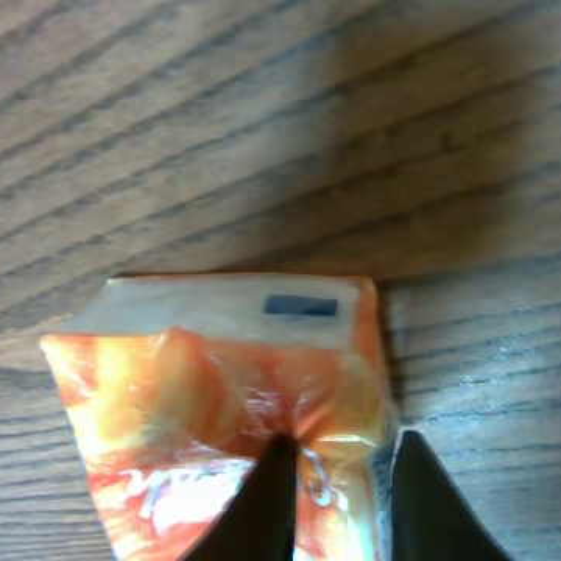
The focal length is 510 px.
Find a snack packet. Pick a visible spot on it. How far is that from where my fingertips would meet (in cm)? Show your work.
Where the fingertips would meet: at (331, 461), depth ≈ 9.5 cm
Snack packet: at (204, 363), depth ≈ 8.5 cm
Ahead = object depth − fingertip depth = 8.5 − 9.5 = -1.0 cm
Right of the fingertips ≈ -2.1 cm
Down from the fingertips ≈ -2.0 cm
Distance = √(ahead² + right² + down²) = √((-1.0)² + (-2.1)² + (-2.0)²) = 3.1 cm
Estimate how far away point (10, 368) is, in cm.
11.5
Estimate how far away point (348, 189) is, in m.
0.085
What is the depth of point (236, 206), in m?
0.090
